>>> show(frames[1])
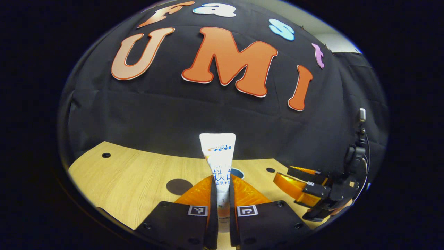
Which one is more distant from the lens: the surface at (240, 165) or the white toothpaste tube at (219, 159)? the surface at (240, 165)
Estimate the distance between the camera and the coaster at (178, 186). ~0.345 m
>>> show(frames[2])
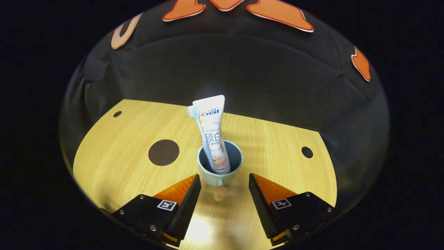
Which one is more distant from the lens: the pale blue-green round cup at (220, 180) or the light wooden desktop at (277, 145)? the light wooden desktop
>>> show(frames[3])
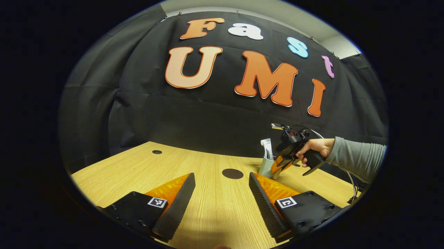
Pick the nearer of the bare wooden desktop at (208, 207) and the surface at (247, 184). the bare wooden desktop at (208, 207)
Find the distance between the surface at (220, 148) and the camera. ~0.682 m
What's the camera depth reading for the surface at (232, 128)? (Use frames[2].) ~0.350 m
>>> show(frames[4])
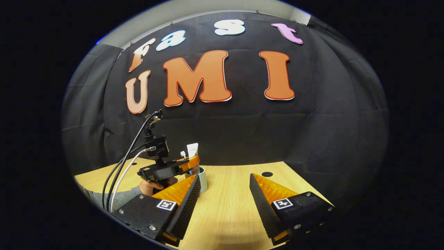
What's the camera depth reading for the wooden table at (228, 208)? ~0.244 m
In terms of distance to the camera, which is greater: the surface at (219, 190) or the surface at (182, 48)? the surface at (182, 48)
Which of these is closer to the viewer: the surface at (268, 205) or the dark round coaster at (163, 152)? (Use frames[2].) the surface at (268, 205)
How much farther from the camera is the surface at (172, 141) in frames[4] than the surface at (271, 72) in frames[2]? 0.355 m
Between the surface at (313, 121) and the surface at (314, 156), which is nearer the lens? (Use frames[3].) the surface at (314, 156)
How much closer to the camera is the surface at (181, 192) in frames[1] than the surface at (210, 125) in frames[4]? 0.221 m
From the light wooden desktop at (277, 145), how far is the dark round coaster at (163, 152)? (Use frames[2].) ~0.325 m
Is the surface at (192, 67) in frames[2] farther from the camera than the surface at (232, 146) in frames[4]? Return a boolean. false
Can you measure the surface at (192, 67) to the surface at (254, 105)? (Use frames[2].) ~0.242 m
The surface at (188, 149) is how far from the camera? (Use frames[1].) ~0.534 m
